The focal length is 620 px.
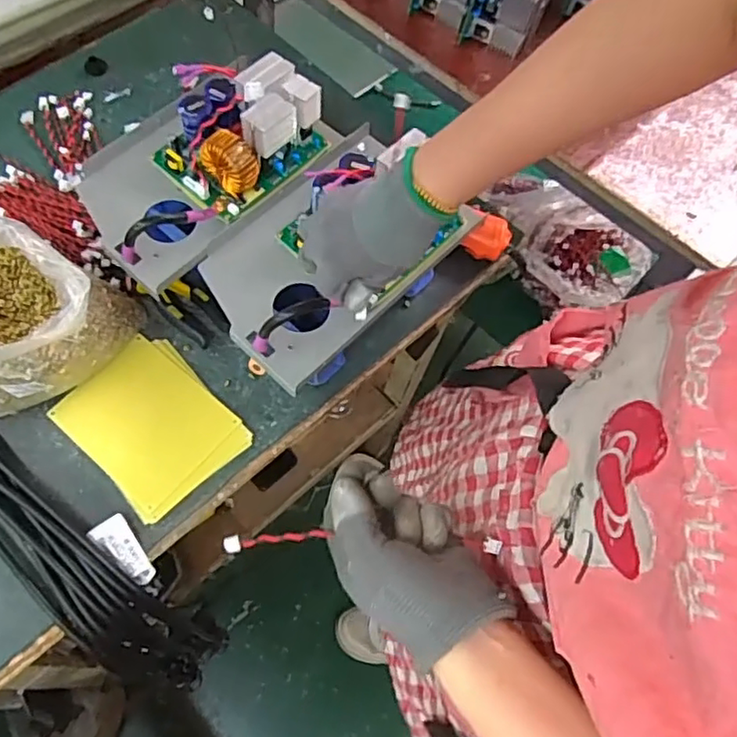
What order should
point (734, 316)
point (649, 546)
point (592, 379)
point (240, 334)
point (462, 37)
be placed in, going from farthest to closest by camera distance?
1. point (462, 37)
2. point (240, 334)
3. point (592, 379)
4. point (649, 546)
5. point (734, 316)

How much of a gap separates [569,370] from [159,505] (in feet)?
1.24

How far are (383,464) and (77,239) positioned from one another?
837mm

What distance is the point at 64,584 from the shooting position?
52.5 cm

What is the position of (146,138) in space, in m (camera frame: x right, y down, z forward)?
(-0.241, -0.249, 0.657)

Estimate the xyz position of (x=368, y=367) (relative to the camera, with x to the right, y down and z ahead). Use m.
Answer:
(-0.002, -0.001, 0.663)

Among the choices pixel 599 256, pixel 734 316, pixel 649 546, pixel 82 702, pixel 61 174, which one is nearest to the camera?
pixel 734 316

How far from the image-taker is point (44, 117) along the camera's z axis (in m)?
0.76

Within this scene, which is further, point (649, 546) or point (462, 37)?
point (462, 37)

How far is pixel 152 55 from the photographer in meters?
0.82

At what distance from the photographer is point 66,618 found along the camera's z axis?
52.4 cm

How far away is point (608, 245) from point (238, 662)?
105.1 cm

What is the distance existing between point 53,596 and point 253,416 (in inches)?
9.47

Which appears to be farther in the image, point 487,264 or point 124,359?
point 487,264

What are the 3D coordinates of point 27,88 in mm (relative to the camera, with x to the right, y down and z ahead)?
(-441, -363, 769)

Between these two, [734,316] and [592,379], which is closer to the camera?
[734,316]

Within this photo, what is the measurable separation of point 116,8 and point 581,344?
801 mm

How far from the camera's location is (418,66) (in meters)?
0.81

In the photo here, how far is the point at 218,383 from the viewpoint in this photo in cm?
63.8

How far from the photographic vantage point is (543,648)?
1.270ft

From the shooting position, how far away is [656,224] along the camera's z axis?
0.71 metres

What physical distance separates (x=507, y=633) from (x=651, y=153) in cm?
61.0

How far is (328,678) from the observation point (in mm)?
1190
